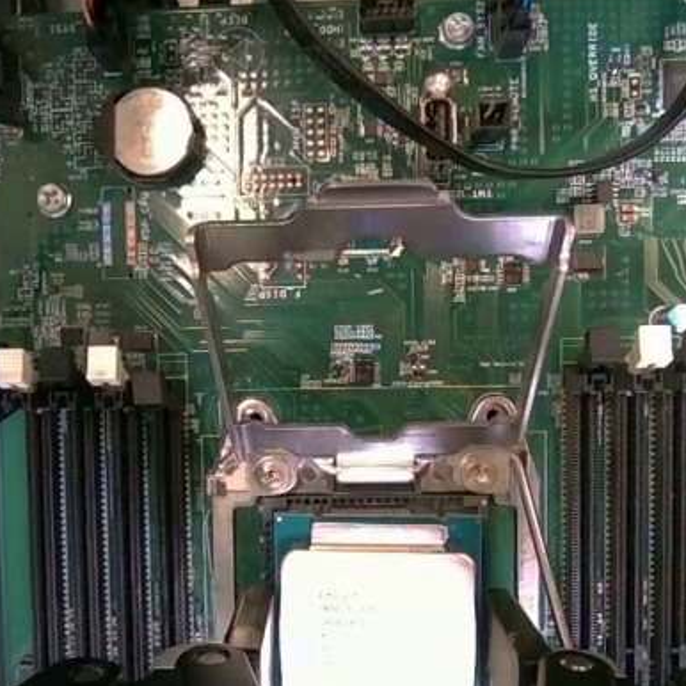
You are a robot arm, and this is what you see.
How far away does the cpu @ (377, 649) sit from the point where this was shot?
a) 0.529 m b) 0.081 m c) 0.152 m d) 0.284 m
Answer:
c) 0.152 m
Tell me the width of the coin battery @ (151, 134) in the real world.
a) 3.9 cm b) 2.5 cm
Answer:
b) 2.5 cm
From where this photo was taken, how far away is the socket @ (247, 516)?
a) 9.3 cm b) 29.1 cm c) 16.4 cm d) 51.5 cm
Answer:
c) 16.4 cm
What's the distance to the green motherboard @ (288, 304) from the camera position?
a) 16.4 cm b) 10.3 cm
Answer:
a) 16.4 cm
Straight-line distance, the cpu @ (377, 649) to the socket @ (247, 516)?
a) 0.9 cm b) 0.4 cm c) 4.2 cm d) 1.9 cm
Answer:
c) 4.2 cm
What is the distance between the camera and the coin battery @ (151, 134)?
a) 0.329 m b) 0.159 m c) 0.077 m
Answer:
b) 0.159 m
